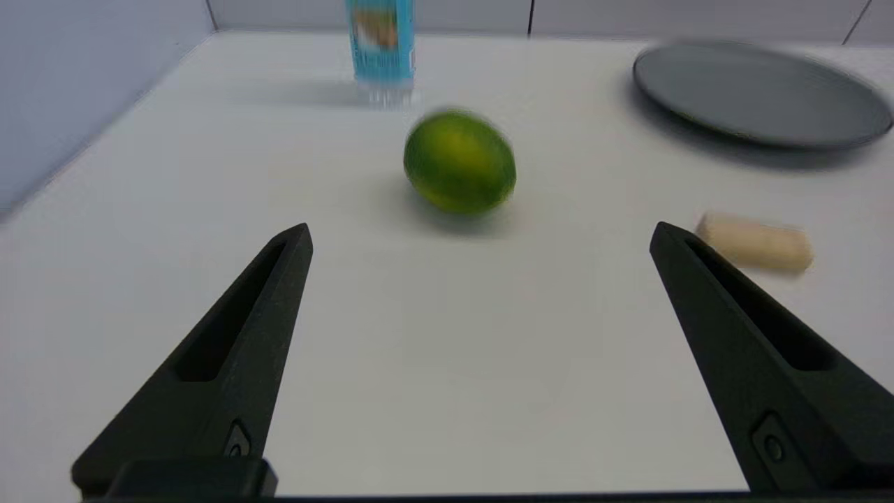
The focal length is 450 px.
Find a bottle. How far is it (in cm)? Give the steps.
Pixel: (374, 68)
Opposite edges: (352, 53), (412, 52)
Size in pixels = √((412 − 352)² + (53 − 52)²) = 60 px
Physical size ≈ 5.5 cm
Distance from the camera = focal length × physical size ÷ size in pixels = 450 × 5.5 ÷ 60 = 41.2 cm
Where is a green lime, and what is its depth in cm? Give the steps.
Pixel: (457, 152)
Opposite edges: (414, 129), (506, 198)
Size in pixels = √((506 − 414)² + (198 − 129)²) = 115 px
Physical size ≈ 7.6 cm
Distance from the camera = focal length × physical size ÷ size in pixels = 450 × 7.6 ÷ 115 = 29.7 cm
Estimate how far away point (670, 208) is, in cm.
33.7
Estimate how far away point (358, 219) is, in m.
0.324
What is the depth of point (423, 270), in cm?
29.0
